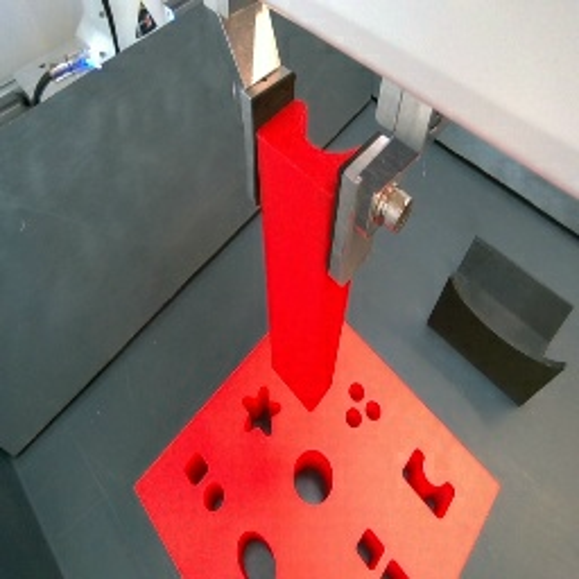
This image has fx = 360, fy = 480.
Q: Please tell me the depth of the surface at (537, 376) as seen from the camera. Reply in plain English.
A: I'd estimate 34.7 centimetres.
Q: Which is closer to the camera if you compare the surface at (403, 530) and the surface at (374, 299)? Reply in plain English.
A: The surface at (403, 530) is closer.
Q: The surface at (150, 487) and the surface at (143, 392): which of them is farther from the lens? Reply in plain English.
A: The surface at (143, 392), I'd say.
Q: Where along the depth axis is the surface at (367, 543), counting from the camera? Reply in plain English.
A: 31.3 centimetres, roughly.
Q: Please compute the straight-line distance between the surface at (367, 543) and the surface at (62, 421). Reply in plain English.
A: My estimate is 32.7 centimetres.
